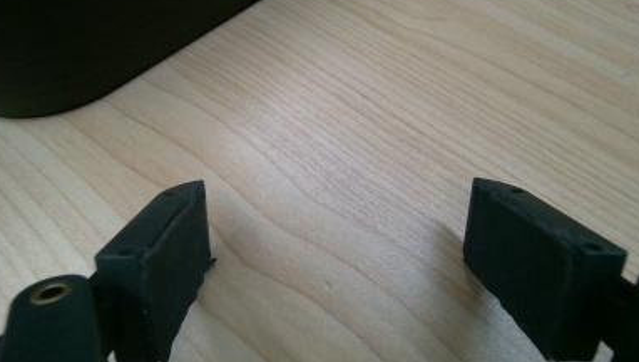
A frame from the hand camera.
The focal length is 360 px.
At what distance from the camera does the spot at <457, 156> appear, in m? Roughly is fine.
roughly 0.12 metres
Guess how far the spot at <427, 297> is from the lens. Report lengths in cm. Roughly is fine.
roughly 10 centimetres
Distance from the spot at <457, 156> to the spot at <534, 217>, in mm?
roughly 52 millimetres
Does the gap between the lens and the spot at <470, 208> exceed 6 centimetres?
yes
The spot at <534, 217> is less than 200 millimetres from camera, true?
yes
